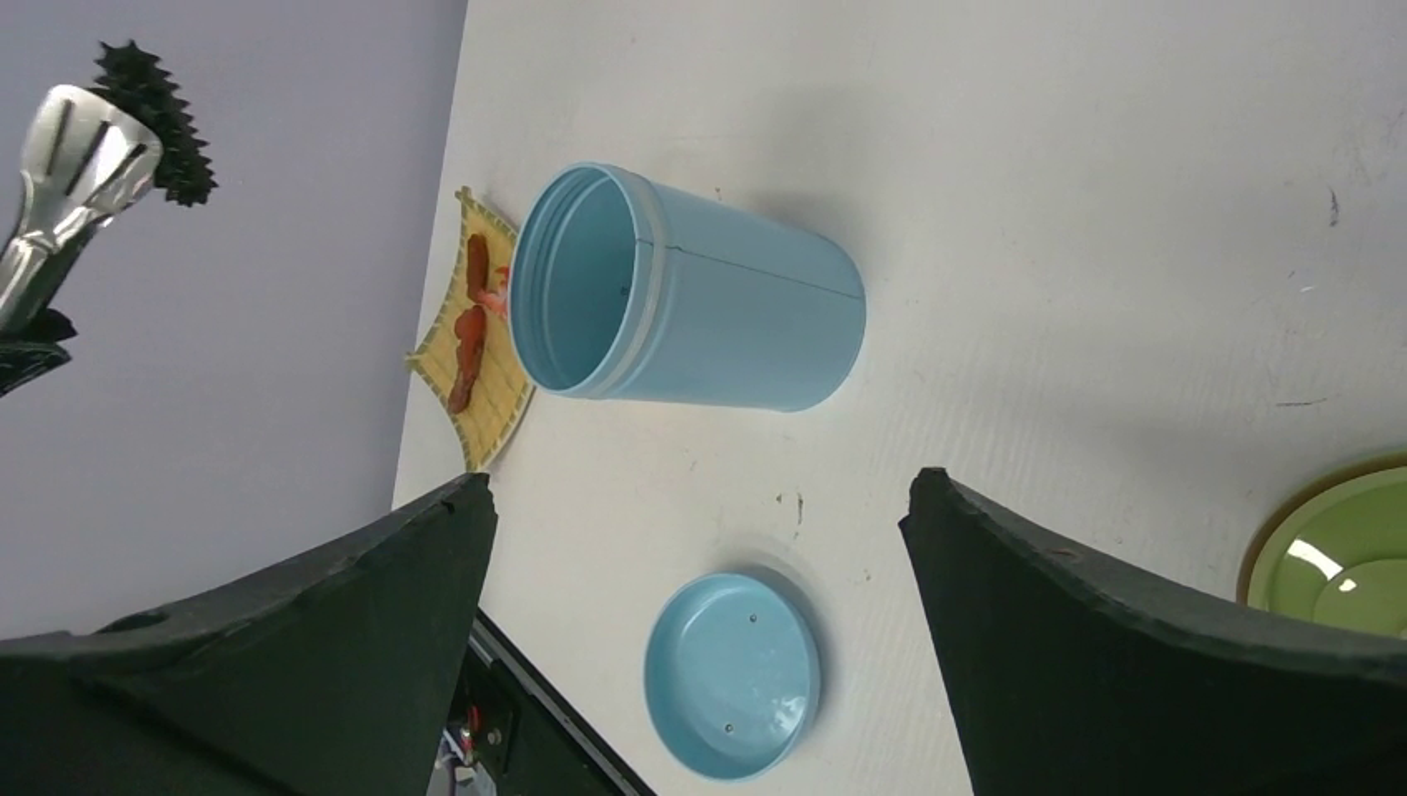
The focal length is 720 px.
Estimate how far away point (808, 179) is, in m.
0.416
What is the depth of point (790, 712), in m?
0.393
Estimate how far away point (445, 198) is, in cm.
81.0
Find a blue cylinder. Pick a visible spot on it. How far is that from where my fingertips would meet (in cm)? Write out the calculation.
Where the fingertips would meet: pixel (698, 490), depth: about 14.9 cm
Blue cylinder: pixel (686, 302), depth: about 29.5 cm
Ahead = object depth - fingertip depth = 29.5 - 14.9 = 14.6 cm
Right of the fingertips: about -0.6 cm
Down from the fingertips: about -6.0 cm
Straight-line distance = sqrt(ahead^2 + right^2 + down^2) = sqrt(14.6^2 + (-0.6)^2 + (-6.0)^2) = 15.8 cm
